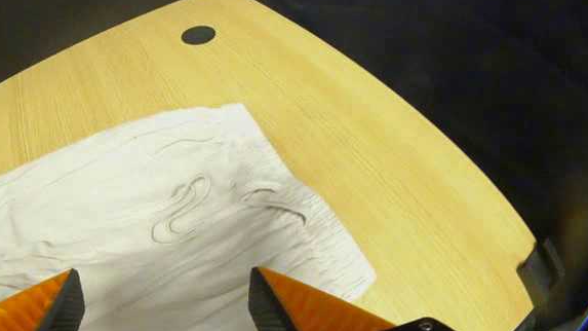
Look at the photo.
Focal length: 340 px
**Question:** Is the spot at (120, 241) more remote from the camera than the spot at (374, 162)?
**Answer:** no

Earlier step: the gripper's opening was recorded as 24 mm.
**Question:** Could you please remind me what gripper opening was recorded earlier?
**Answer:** 24 mm

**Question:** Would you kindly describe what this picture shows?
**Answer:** A crumpled white cloth lies on a pale wooden tabletop with a round dark disc near its far edge, and orange and black gripper fingers show at the bottom of the view.

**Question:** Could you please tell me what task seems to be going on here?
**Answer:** Possibly handling or folding cloth

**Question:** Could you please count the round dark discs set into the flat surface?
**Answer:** There is one round dark disc.

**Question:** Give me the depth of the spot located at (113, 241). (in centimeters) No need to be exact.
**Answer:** 26 cm

